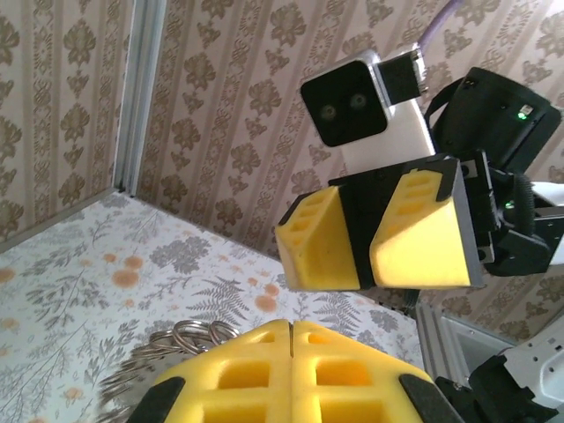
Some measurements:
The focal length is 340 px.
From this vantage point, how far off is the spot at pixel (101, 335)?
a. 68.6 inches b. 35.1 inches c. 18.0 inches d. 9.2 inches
c

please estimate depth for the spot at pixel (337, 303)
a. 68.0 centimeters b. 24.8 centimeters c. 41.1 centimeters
a

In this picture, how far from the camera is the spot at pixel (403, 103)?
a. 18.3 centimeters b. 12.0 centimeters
a

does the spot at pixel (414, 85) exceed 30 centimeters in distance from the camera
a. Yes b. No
b

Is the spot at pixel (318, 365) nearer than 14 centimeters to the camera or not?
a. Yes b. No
a

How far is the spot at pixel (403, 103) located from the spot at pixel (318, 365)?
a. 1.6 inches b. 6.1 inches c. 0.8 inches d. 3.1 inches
b

